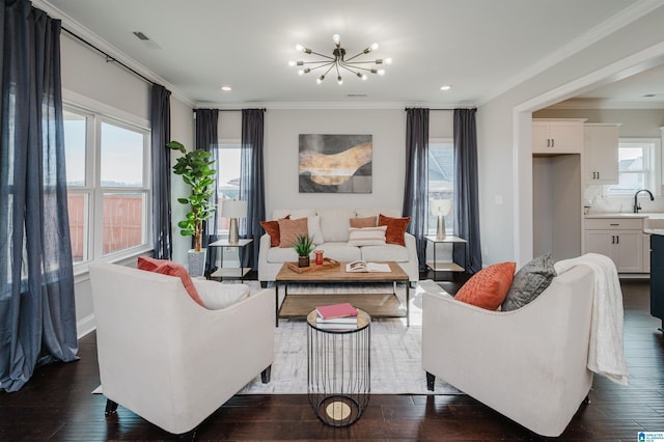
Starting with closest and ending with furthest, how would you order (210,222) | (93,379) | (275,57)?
(93,379)
(275,57)
(210,222)

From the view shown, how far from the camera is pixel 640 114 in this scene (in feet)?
17.1

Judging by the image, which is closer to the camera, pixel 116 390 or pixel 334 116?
pixel 116 390

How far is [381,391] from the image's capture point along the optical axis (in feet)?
6.74

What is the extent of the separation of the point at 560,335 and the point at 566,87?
10.1 ft

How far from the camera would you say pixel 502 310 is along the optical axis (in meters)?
1.86

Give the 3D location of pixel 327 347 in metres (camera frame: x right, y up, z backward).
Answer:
(-0.04, -1.01, -2.61)

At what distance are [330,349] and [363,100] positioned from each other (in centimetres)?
395

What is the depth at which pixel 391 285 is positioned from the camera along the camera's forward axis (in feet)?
14.4

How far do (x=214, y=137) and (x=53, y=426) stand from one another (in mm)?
4369

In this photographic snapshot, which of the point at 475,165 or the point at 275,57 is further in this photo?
the point at 475,165

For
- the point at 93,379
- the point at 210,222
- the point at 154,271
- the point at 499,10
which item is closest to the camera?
the point at 154,271

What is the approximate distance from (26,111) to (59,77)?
477 millimetres

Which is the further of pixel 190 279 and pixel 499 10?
pixel 499 10

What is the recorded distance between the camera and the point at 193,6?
2.62m

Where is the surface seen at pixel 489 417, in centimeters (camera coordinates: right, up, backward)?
(88, -110, -182)

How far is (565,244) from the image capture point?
4.95 meters

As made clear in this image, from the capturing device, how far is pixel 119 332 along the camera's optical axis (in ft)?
5.35

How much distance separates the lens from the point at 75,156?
3012 millimetres

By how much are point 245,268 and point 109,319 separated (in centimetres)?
354

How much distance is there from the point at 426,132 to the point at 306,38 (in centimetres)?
285

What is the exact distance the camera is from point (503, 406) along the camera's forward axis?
1.64 meters

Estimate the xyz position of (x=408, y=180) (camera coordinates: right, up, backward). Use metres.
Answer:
(1.25, 0.67, -5.34)
